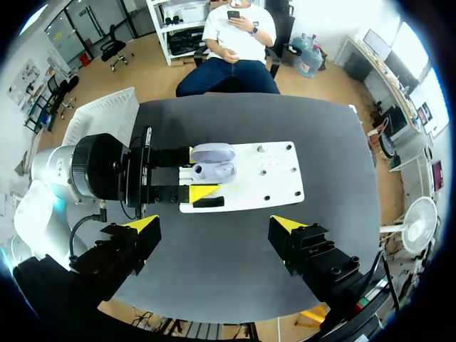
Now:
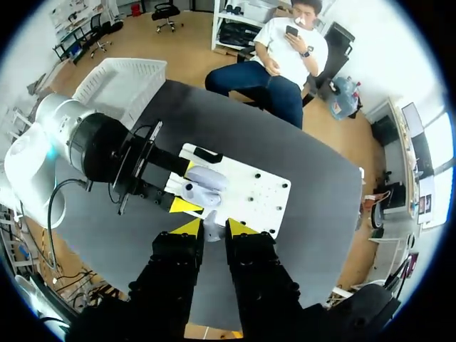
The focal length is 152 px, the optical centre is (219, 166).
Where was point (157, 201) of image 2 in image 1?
[173, 198]
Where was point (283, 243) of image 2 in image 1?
[313, 201]
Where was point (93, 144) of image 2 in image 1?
[92, 160]
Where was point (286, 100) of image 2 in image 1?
[256, 78]
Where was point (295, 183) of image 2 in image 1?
[297, 141]
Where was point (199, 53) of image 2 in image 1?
[159, 73]
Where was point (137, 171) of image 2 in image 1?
[144, 179]
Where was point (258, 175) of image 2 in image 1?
[260, 148]
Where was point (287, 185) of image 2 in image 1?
[291, 146]
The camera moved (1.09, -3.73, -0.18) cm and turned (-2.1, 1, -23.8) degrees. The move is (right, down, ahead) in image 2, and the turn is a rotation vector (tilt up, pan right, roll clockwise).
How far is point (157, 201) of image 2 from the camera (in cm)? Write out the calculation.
Same point in image 1: (173, 198)
Lens distortion: too large to triangulate
Estimated depth: about 16.5 cm
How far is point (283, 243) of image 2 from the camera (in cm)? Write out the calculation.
Same point in image 1: (313, 201)
Lens distortion: too large to triangulate
Estimated depth: about 33.4 cm
